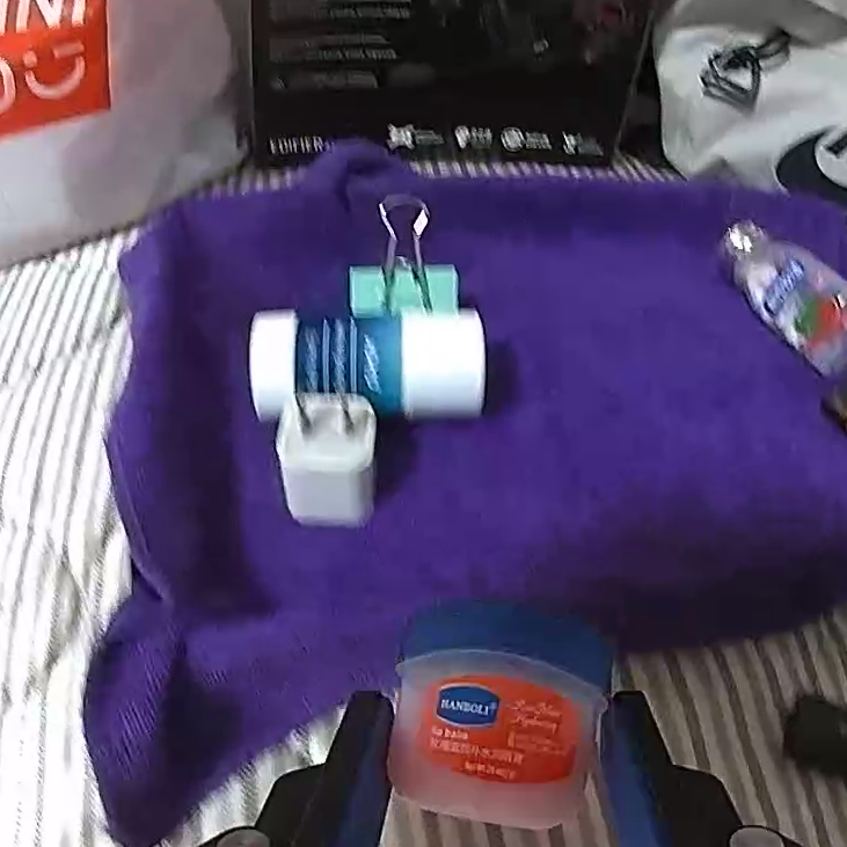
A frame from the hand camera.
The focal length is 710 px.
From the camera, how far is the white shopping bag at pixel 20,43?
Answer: roughly 17.7 centimeters
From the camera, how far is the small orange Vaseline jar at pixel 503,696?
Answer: roughly 10.8 centimeters
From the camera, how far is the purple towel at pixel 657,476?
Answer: roughly 24.4 centimeters
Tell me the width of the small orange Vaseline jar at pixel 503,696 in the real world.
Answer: roughly 3.2 centimeters
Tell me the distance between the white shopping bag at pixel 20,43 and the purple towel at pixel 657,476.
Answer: roughly 29.9 centimeters
